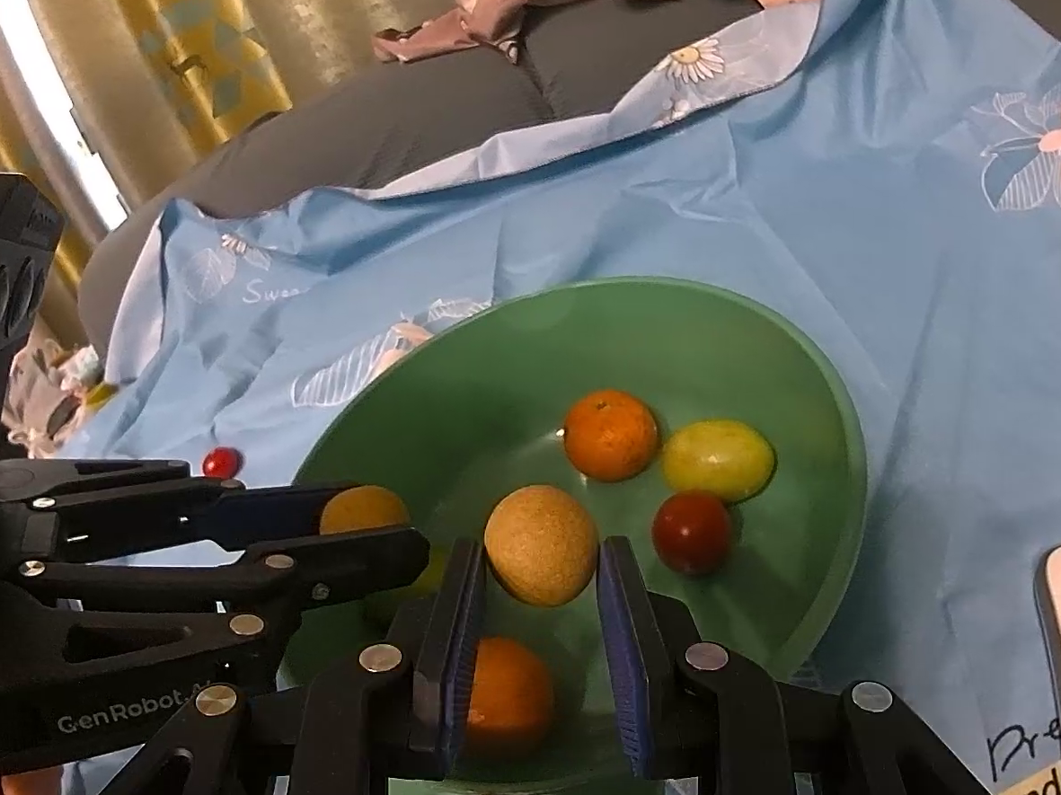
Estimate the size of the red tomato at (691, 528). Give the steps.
Physical span ~ 3.1 cm
Endpoints: (691, 491), (691, 575)
Span in pixels = 575 - 491 = 84 px
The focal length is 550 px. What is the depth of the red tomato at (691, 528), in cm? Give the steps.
Depth = focal length * physical span / span in pixels = 550 * 3.1 / 84 = 20.3 cm
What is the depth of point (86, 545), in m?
0.113
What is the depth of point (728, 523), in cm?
19.3
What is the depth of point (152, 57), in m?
0.742
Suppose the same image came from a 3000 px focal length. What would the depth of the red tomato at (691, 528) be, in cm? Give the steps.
Depth = focal length * physical span / span in pixels = 3000 * 3.1 / 84 = 110.7 cm
